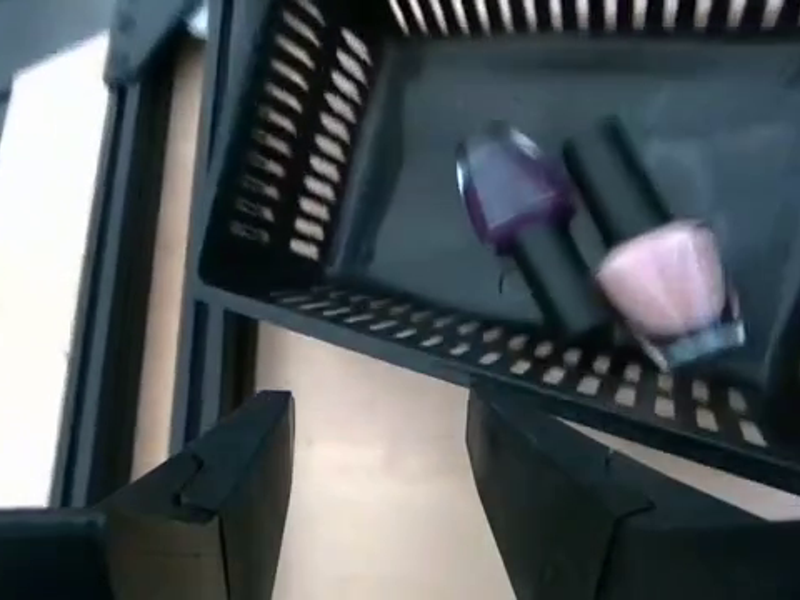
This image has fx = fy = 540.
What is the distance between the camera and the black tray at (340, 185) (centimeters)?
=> roughly 19.4cm
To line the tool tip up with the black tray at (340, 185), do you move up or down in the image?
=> up
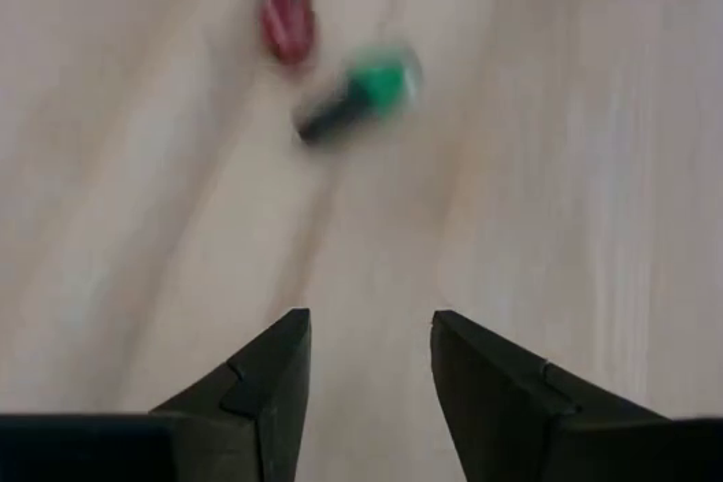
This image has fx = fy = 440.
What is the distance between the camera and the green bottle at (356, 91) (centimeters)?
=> roughly 18.0cm
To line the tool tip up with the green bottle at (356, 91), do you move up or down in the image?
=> up
